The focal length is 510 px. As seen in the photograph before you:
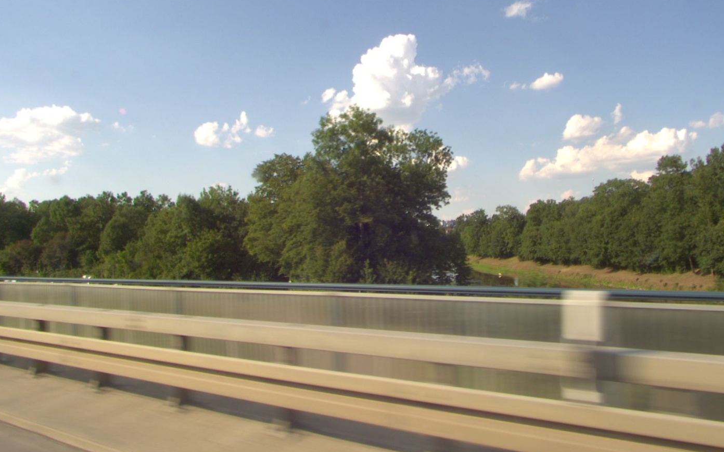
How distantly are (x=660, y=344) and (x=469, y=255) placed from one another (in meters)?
62.2

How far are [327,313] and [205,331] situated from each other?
1.14 metres

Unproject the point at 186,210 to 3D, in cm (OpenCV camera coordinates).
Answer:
(-2438, -201, 7166)

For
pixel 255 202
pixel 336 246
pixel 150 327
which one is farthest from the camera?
pixel 255 202

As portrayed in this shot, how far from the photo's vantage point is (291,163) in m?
59.7

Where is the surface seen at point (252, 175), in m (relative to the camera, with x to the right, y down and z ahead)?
(-13.25, -5.87, 62.26)

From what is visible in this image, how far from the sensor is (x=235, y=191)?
256 feet

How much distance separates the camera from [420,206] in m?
53.4

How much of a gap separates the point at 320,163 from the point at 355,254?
8.85 m

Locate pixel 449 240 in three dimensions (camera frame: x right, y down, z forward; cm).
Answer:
(1130, 184, 6594)

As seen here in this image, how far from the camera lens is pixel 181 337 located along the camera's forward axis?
468cm

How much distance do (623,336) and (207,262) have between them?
6864cm

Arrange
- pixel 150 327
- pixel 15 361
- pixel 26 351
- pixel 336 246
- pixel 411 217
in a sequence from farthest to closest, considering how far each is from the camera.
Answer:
pixel 411 217 → pixel 336 246 → pixel 15 361 → pixel 26 351 → pixel 150 327

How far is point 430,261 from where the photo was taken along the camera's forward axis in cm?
5325

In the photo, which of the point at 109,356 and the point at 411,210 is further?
the point at 411,210

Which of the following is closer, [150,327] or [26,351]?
[150,327]

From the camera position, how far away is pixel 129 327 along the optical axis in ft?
16.6

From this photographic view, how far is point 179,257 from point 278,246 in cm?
2563

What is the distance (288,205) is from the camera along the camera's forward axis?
56.5 meters

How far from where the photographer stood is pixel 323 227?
49.7 m

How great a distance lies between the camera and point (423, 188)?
182 ft

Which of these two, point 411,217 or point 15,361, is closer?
point 15,361

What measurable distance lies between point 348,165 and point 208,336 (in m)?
43.9
